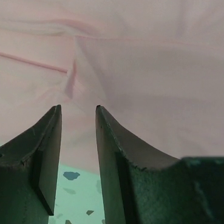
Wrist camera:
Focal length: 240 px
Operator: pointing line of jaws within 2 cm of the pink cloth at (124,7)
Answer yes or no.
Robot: no
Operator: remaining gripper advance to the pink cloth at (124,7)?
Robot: 9.8 cm
